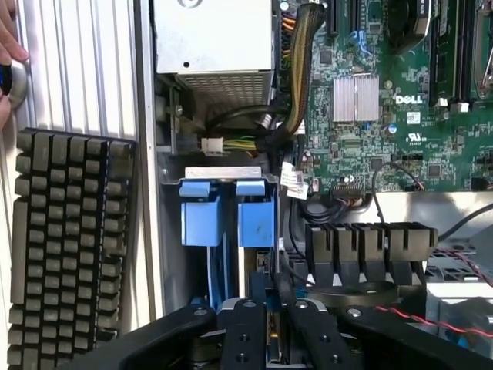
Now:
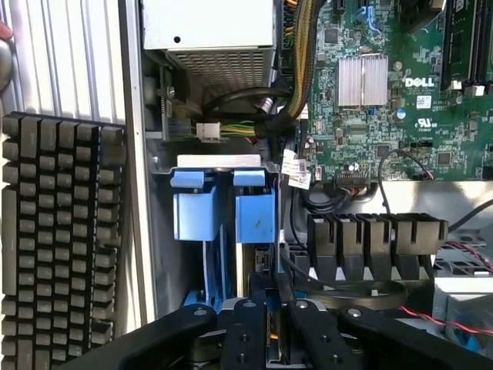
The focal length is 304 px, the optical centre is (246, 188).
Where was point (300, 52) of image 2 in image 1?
[297, 74]
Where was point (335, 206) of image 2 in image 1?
[332, 216]
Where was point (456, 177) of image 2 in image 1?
[446, 188]
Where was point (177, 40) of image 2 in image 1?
[186, 65]
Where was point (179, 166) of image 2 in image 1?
[186, 177]
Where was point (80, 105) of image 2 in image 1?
[89, 122]
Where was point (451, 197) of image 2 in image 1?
[442, 207]
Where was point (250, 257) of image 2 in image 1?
[252, 260]
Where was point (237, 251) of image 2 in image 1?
[239, 255]
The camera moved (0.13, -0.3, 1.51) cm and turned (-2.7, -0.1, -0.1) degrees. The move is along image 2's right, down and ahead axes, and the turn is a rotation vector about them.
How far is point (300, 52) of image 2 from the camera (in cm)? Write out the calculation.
Same point in image 1: (297, 74)
Lens distortion: small
Corrected for the turn = (297, 74) rotated by (2.7, 0.1, 0.1) degrees = (299, 57)
Shift in y = 57 - 52 = 5 px, too small to triangulate
Depth ≈ 20.7 cm
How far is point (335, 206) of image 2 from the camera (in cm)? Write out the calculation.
Same point in image 1: (332, 216)
Lens distortion: small
Corrected for the turn = (332, 216) rotated by (2.7, 0.1, 0.1) degrees = (332, 202)
Shift in y = 202 - 206 = -4 px, too small to triangulate
Depth ≈ 28.8 cm
